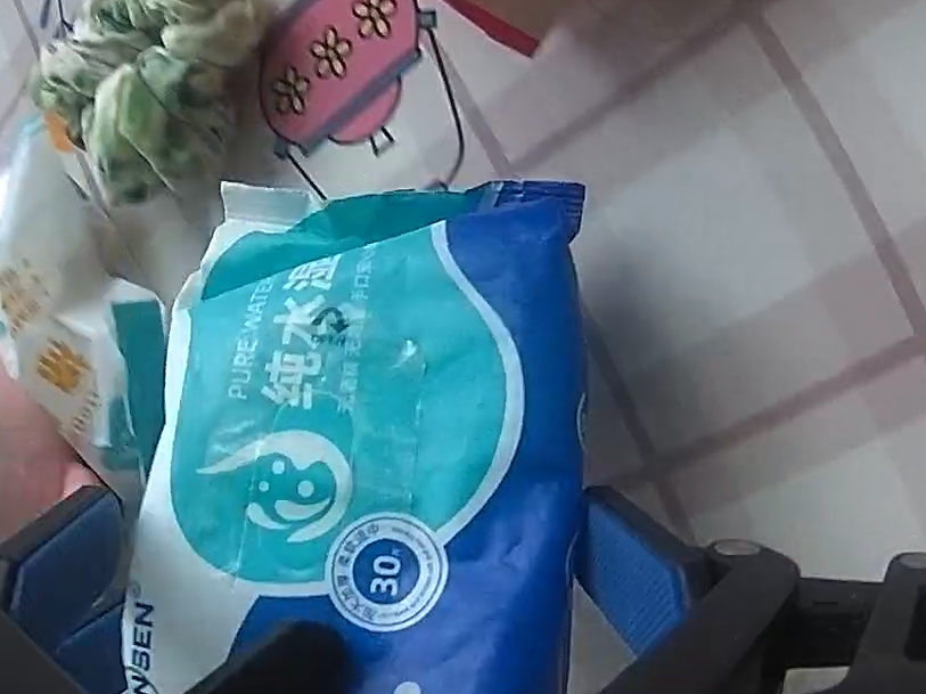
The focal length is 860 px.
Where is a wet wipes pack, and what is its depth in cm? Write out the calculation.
Pixel: (375, 381)
Edge pixels: (159, 442), (581, 467)
Span in pixels = √((581 − 159)² + (467 − 442)²) = 423 px
Physical span ≈ 6.9 cm
Distance = focal length × physical span / span in pixels = 860 × 6.9 / 423 = 14.0 cm
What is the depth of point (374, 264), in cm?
14.1
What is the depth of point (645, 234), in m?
0.189
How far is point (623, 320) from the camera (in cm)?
19.5
